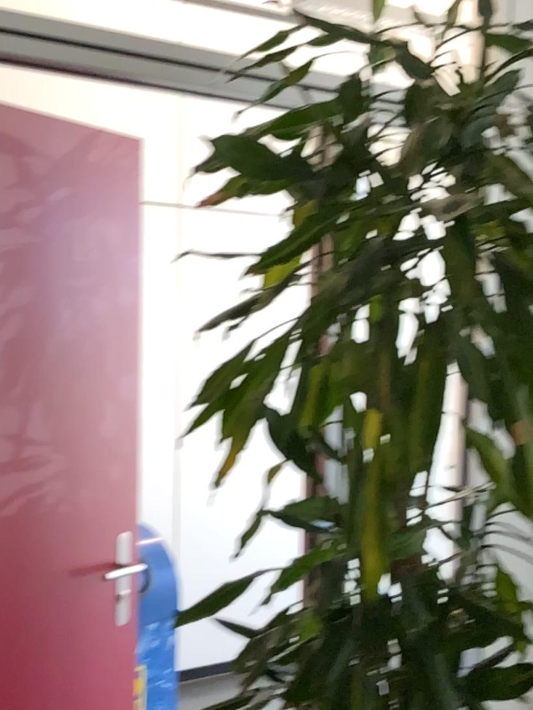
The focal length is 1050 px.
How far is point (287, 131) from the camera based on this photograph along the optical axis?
1.76 m

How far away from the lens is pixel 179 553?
4.62 m

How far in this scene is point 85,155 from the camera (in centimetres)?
248

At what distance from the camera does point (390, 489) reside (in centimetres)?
153

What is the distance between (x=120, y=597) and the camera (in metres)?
2.66

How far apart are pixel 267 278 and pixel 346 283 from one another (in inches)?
6.1

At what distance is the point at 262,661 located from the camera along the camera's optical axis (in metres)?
1.74

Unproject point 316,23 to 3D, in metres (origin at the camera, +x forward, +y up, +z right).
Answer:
(1.79, 0.55, 0.08)

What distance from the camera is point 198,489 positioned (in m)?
4.64

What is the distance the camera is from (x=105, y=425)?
8.48ft

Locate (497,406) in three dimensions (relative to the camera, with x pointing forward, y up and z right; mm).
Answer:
(1747, -85, 388)

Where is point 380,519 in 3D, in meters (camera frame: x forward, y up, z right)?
(1.59, -0.25, 0.17)

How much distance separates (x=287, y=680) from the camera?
163 cm
